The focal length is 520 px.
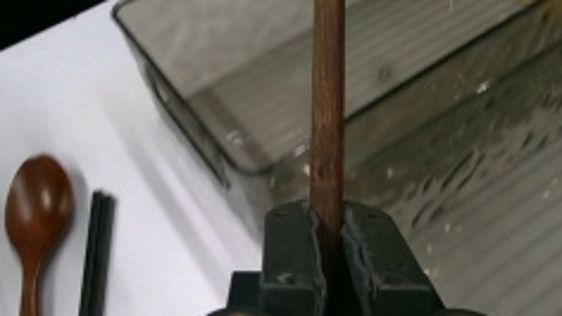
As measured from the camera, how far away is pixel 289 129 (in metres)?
0.314

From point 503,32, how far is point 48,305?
258mm

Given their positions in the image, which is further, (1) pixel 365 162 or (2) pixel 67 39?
(2) pixel 67 39

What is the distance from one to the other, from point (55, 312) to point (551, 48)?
10.35 inches

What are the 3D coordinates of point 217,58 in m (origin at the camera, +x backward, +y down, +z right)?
(-0.349, -0.065, -0.042)

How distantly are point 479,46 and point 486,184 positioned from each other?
0.075 meters

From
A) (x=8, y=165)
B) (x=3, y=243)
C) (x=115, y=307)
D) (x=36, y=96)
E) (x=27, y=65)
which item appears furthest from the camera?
(x=27, y=65)

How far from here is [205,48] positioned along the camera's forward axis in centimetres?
34.0

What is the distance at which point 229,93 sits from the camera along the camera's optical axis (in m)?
0.346

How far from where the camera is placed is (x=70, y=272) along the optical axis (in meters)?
0.275

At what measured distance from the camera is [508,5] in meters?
0.355

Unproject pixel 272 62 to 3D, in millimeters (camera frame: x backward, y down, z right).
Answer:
(-358, -64, -6)

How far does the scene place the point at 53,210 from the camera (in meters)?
0.285

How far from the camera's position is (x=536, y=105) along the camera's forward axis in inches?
9.59

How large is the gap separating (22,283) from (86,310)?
0.041 metres

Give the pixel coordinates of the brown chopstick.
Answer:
(329, 98)

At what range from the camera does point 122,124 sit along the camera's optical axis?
34.7 cm

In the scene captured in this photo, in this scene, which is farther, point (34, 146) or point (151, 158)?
point (34, 146)
